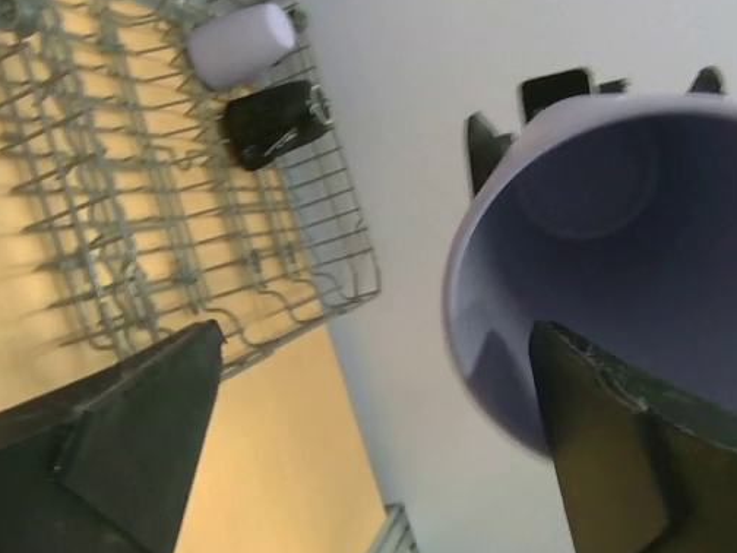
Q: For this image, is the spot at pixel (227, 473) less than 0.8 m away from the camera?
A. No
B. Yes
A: B
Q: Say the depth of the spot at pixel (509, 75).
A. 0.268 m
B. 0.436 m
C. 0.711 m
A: C
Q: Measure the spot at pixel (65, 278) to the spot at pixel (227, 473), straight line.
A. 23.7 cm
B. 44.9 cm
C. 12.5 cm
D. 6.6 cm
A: A
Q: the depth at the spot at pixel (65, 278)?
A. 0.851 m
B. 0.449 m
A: B
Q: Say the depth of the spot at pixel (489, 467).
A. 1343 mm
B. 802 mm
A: B
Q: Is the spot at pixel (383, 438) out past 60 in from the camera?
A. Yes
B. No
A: B
